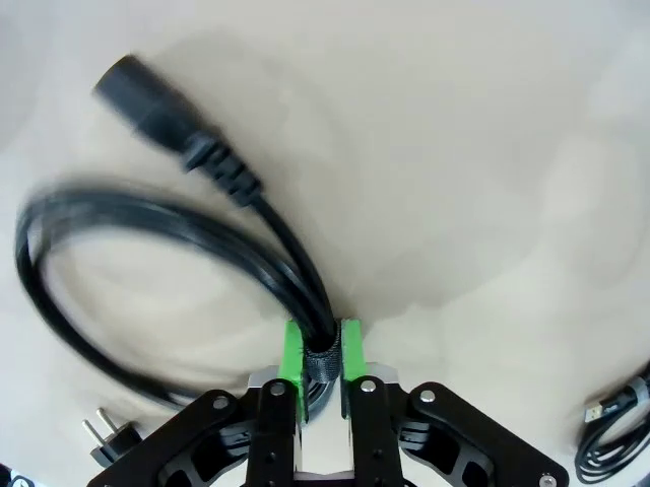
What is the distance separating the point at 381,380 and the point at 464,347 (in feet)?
0.246

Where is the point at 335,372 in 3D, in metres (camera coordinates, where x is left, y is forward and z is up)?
(-0.005, 0.159, -0.055)

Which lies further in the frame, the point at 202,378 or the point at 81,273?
the point at 202,378

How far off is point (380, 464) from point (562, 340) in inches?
5.75

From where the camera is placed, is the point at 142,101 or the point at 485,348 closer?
the point at 142,101

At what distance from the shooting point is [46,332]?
16.1 cm

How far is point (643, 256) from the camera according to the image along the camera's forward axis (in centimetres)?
14.3

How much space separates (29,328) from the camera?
161 millimetres

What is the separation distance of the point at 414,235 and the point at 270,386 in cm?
7.6

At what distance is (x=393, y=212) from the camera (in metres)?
0.133

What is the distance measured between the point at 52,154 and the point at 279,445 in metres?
0.138

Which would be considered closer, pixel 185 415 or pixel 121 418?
pixel 185 415

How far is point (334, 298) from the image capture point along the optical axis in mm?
150

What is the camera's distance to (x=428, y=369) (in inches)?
6.71

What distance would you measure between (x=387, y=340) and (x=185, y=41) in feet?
0.476

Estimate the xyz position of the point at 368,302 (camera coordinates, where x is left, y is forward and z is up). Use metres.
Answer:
(-0.018, 0.151, -0.022)

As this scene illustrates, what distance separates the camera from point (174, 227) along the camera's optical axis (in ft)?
0.422

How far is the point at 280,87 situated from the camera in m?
0.112

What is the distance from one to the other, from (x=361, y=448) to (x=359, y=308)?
75mm

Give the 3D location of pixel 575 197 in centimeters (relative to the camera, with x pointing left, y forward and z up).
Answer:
(-10.6, 13.0, 2.3)

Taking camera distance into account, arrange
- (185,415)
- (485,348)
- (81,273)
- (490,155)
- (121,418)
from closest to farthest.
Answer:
1. (185,415)
2. (490,155)
3. (81,273)
4. (485,348)
5. (121,418)

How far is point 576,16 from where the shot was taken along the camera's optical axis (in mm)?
95

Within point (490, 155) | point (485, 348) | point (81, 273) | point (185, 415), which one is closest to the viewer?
point (185, 415)
